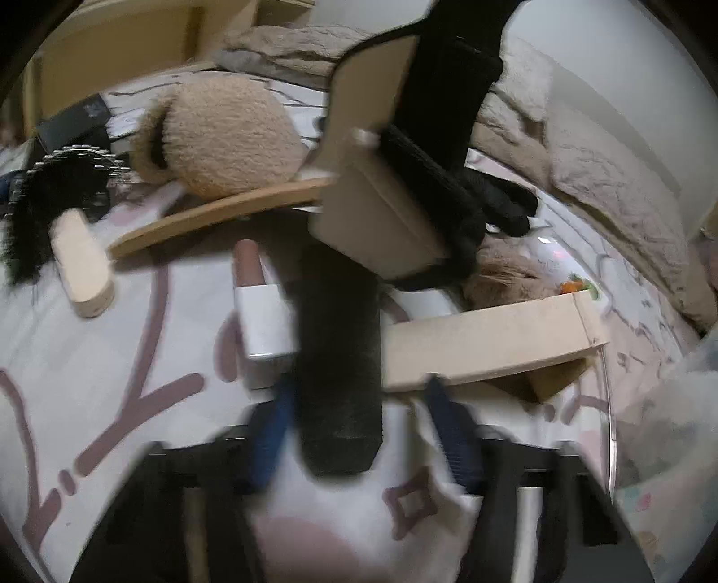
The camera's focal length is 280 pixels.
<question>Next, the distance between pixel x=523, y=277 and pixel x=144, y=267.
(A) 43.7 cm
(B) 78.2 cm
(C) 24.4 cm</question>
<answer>(C)</answer>
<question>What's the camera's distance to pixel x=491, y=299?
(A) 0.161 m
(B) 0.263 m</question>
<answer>(A)</answer>
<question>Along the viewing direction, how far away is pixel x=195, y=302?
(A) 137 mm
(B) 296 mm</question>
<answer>(A)</answer>
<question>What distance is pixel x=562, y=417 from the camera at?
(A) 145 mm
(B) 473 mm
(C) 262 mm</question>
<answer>(A)</answer>
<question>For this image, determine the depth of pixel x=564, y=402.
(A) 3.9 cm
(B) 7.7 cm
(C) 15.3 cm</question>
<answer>(C)</answer>
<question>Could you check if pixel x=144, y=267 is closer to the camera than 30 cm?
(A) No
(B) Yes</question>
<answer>(B)</answer>
